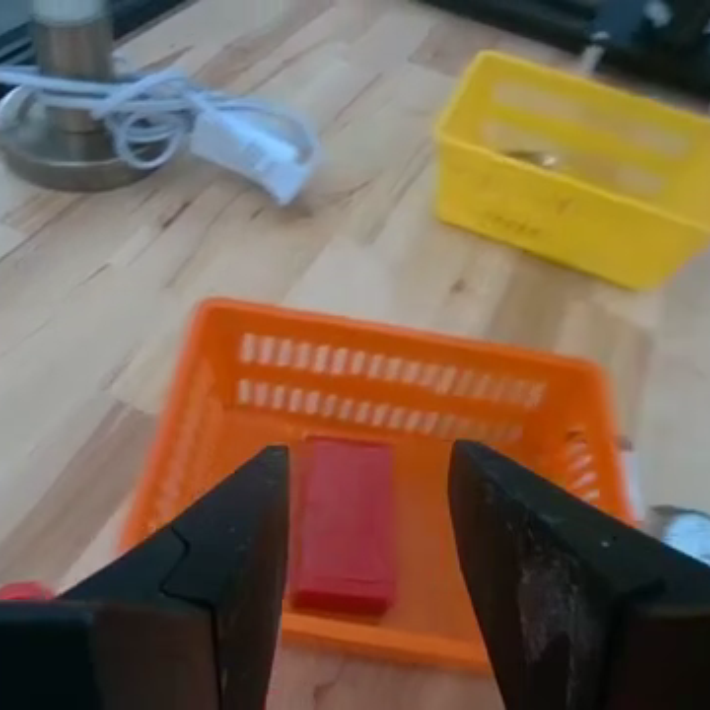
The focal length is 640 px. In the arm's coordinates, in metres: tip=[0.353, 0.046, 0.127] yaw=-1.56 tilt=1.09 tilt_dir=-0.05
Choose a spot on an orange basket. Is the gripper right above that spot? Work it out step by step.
Orange basket: pixel (373, 385)
Where the gripper would land: (302, 694)
Offset right in the picture: about 0.023 m
Offset up in the picture: about 0.106 m
Picture right, in the arm's axes = (cos(yaw), sin(yaw)) = (cos(-1.56), sin(-1.56)) = (0.011, -1.000)
Picture up, in the arm's axes = (-sin(yaw), cos(yaw)) = (1.000, 0.011)
Move = offset right * picture right + offset up * picture up = 0.023 * (0.011, -1.000) + 0.106 * (1.000, 0.011) = (0.106, -0.022) m
Target = tip + move = (0.353, 0.046) + (0.106, -0.022) = (0.459, 0.024) m
Length of the move = sqrt(0.106^2 + (-0.022)^2) = 0.108 m
Lined up (within 0.02 m)? 0.108 >= 0.02, so no
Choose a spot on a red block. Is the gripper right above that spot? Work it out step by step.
Red block: pixel (338, 517)
Where the gripper would land: (302, 694)
Offset right in the picture: about 0.010 m
Offset up in the picture: about 0.054 m
Picture right, in the arm's axes = (cos(yaw), sin(yaw)) = (cos(-1.56), sin(-1.56)) = (0.011, -1.000)
Picture up, in the arm's axes = (-sin(yaw), cos(yaw)) = (1.000, 0.011)
Move = offset right * picture right + offset up * picture up = 0.010 * (0.011, -1.000) + 0.054 * (1.000, 0.011) = (0.054, -0.009) m
Target = tip + move = (0.353, 0.046) + (0.054, -0.009) = (0.407, 0.037) m
Length of the move = sqrt(0.054^2 + (-0.009)^2) = 0.055 m
Lined up (within 0.02 m)? 0.055 >= 0.02, so no
